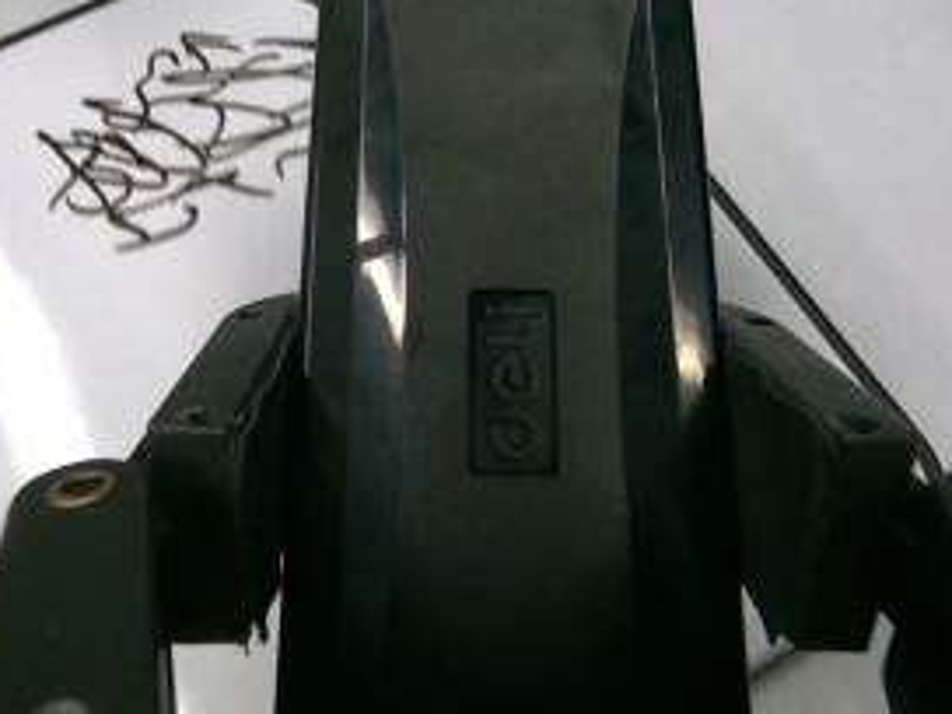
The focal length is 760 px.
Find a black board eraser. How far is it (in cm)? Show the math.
Position in the image: (498, 309)
Endpoints: (302, 316), (712, 316)
Size in pixels = 712 − 302 = 410 px
Real size ≈ 4.2 cm
Depth = focal length × real size ÷ size in pixels = 760 × 4.2 ÷ 410 = 7.8 cm
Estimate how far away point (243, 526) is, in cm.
6.5
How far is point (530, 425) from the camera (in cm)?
7.4
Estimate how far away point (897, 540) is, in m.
0.06
